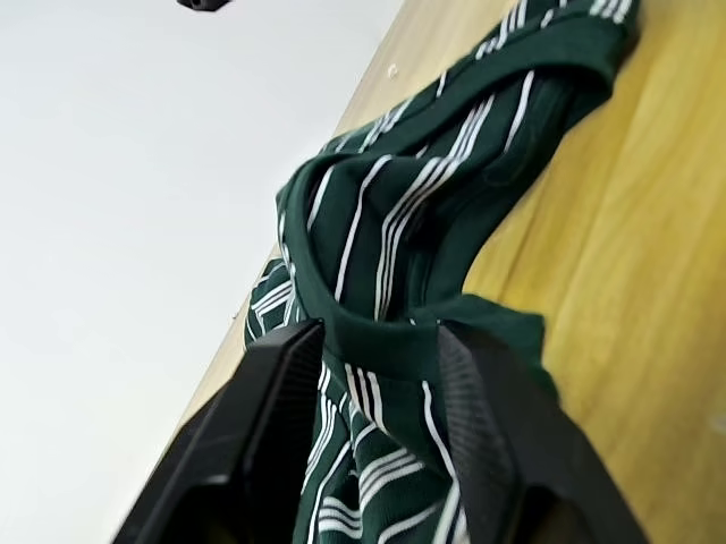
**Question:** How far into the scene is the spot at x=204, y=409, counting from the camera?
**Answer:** 0.063 metres

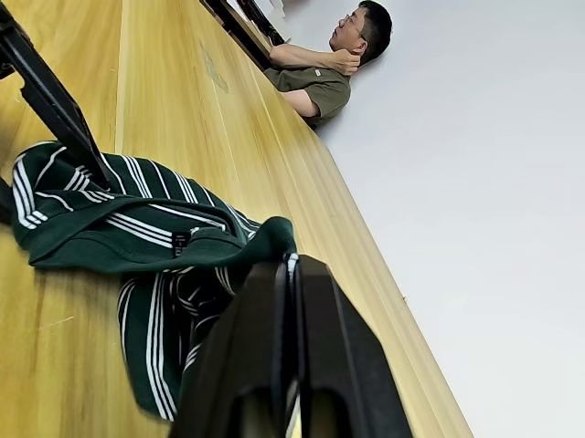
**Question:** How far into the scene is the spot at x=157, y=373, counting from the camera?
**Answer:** 0.172 metres

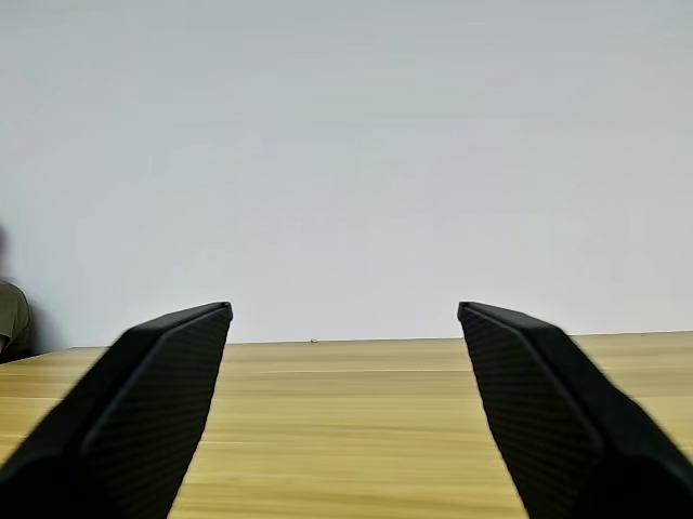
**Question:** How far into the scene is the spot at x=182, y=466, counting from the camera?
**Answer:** 0.074 metres

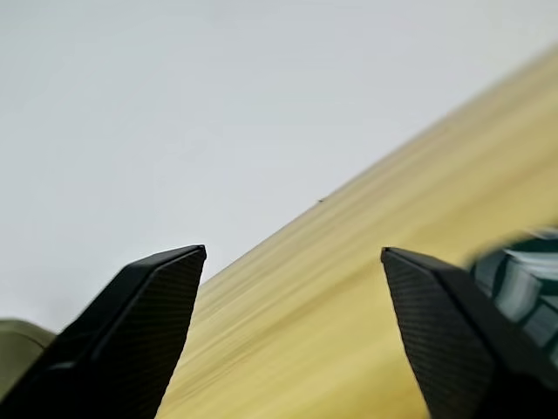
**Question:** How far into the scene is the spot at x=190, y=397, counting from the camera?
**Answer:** 0.324 metres

